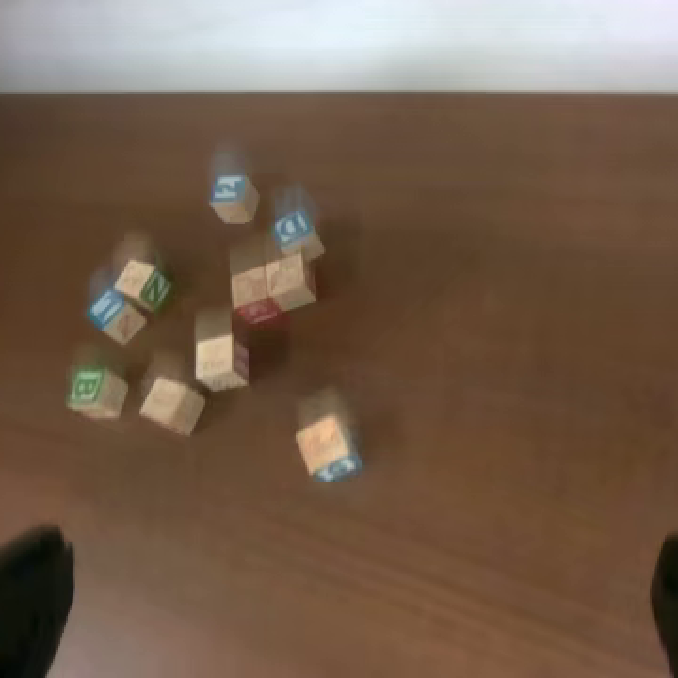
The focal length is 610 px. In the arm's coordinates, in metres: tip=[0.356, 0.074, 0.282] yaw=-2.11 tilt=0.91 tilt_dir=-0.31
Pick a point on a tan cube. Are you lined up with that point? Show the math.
Tan cube: at (287, 272)
Where the gripper would land, going straight down: (508, 613)
Offset right in the picture: about -0.141 m
Offset up in the picture: about 0.239 m
Picture right, in the arm's axes = (cos(yaw), sin(yaw)) = (cos(-2.11), sin(-2.11)) = (-0.513, -0.858)
Picture up, in the arm's axes = (-sin(yaw), cos(yaw)) = (0.858, -0.513)
Move = offset right * picture right + offset up * picture up = -0.141 * (-0.513, -0.858) + 0.239 * (0.858, -0.513) = (0.277, -0.002) m
Target = tip + move = (0.356, 0.074) + (0.277, -0.002) = (0.633, 0.072) m
Distance to move = sqrt(0.277^2 + (-0.002)^2) = 0.277 m
Lined up (within 0.02 m)? 0.277 >= 0.02, so no
